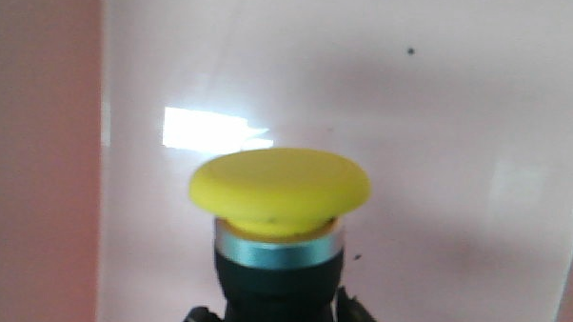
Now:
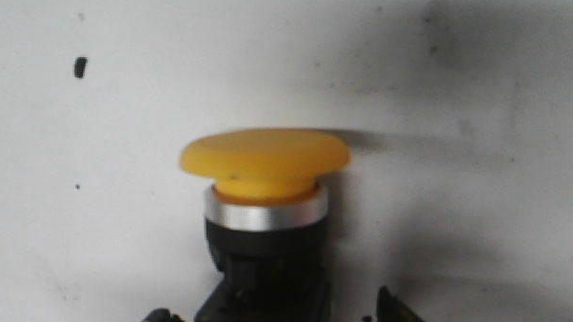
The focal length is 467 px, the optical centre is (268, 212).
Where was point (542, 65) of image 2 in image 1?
out of view
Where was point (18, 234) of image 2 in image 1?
out of view
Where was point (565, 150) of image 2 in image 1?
out of view
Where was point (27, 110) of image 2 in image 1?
out of view
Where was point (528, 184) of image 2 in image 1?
out of view
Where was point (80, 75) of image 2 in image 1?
out of view
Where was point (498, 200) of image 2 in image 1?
out of view
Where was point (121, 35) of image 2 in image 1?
out of view
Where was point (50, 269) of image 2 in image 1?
out of view
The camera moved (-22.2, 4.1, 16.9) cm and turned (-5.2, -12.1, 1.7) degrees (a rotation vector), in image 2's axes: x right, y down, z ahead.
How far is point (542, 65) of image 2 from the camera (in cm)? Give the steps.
In image 1: out of view, so can't triangulate
Estimated depth ≈ 10.6 cm
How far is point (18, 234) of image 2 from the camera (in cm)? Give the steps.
In image 1: out of view, so can't triangulate
Estimated depth ≈ 15.2 cm
